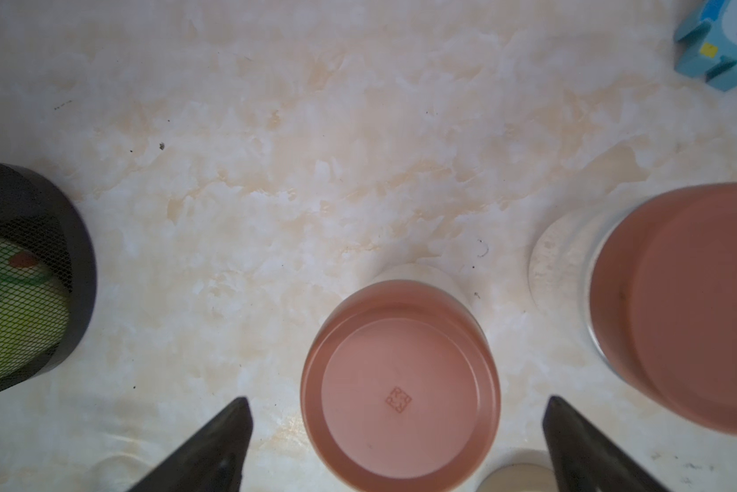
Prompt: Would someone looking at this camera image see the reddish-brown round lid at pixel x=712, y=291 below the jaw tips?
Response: no

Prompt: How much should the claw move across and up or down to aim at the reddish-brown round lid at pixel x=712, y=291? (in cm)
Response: right: 10.8 cm, up: 3.0 cm

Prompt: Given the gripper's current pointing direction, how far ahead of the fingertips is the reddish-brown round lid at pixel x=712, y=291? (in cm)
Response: approx. 2.4 cm

